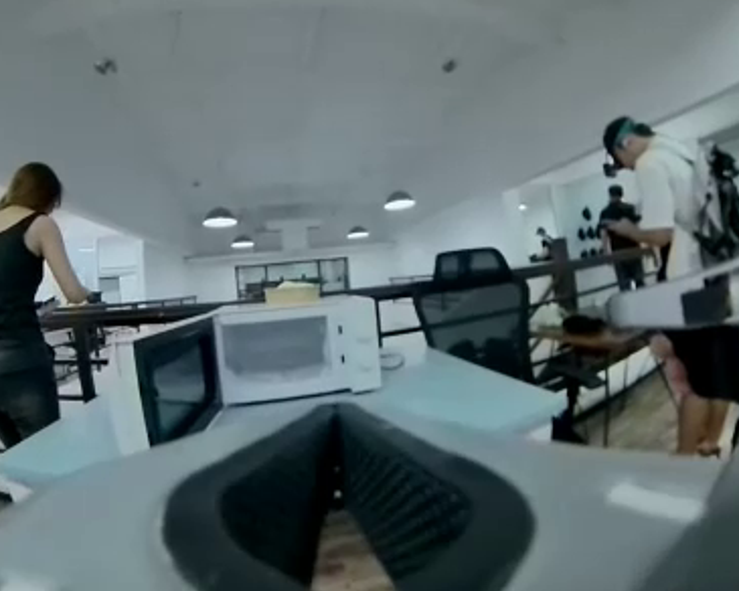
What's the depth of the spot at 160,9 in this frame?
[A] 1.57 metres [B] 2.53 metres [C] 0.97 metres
[A] 1.57 metres
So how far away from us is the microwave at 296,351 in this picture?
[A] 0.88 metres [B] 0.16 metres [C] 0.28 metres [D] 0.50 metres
[A] 0.88 metres
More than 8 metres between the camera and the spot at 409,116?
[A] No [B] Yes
[A] No
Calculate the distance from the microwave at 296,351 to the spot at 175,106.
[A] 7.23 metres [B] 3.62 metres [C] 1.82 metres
[B] 3.62 metres
